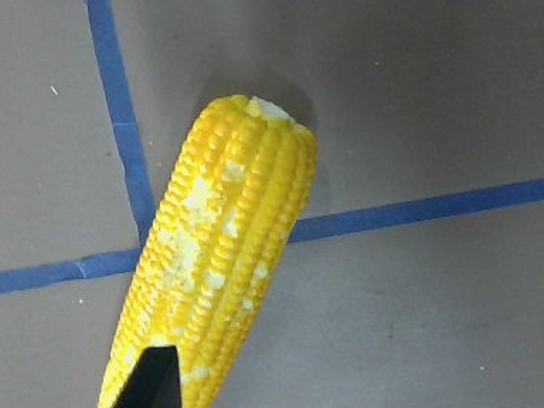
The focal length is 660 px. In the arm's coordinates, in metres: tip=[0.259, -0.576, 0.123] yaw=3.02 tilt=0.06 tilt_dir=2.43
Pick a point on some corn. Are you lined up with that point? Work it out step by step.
Corn: at (233, 203)
Going straight down, the gripper lands at: (339, 210)
Gap right in the image: about -0.041 m
Gap up in the image: about 0.019 m
Image right, in the arm's axes = (cos(yaw), sin(yaw)) = (cos(3.02), sin(3.02)) = (-0.993, 0.121)
Image up, in the arm's axes = (-sin(yaw), cos(yaw)) = (-0.121, -0.993)
Move = gap right * image right + gap up * image up = -0.041 * (-0.993, 0.121) + 0.019 * (-0.121, -0.993) = (0.038, -0.024) m
Target = tip + move = (0.259, -0.576) + (0.038, -0.024) = (0.297, -0.600) m
Length of the move = sqrt(0.038^2 + (-0.024)^2) = 0.045 m
Lined up (within 0.02 m)? 0.045 >= 0.02, so no
